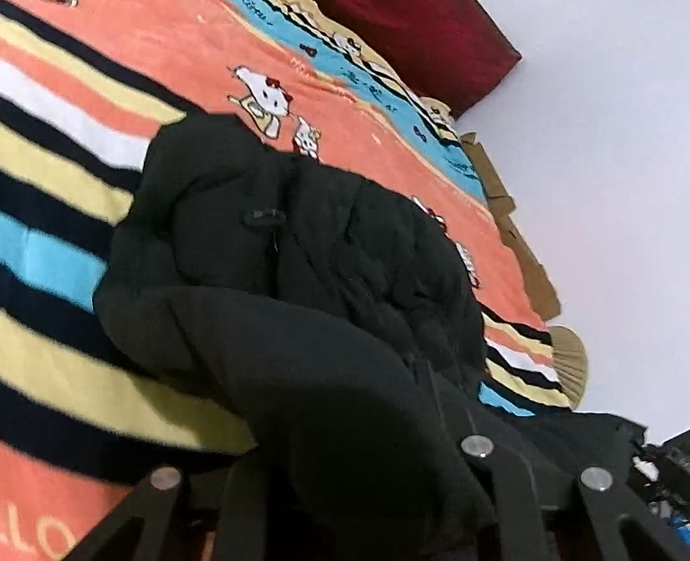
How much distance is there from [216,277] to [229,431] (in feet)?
0.392

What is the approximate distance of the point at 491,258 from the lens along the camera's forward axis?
3.714 feet

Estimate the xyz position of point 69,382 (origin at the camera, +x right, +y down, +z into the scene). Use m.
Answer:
(-0.182, 0.067, 0.207)

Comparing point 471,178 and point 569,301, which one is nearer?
point 569,301

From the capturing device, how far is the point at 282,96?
0.707 m

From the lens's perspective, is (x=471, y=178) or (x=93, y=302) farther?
(x=471, y=178)

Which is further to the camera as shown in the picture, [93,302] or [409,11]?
[409,11]

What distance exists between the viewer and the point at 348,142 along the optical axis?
2.787 ft

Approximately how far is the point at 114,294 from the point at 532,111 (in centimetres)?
174.6

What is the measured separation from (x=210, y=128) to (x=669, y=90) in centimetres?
155.0

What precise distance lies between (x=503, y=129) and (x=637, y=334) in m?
1.101

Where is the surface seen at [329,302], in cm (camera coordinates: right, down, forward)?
(-1.4, 2.0, 34.5)

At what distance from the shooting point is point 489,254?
1146 millimetres

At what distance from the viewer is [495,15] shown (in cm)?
147.3

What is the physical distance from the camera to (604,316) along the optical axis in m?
0.967

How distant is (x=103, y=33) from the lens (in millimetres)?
397

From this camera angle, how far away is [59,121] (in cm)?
30.0

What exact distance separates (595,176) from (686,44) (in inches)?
30.91

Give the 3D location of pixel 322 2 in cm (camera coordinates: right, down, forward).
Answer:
(-11.8, -110.0, 129.3)

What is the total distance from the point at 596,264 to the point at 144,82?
123.1 centimetres

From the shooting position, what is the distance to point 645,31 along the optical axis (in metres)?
1.062

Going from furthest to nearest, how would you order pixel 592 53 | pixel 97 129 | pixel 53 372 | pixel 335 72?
1. pixel 592 53
2. pixel 335 72
3. pixel 97 129
4. pixel 53 372

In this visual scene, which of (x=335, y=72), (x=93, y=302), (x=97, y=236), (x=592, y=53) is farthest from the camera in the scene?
(x=592, y=53)
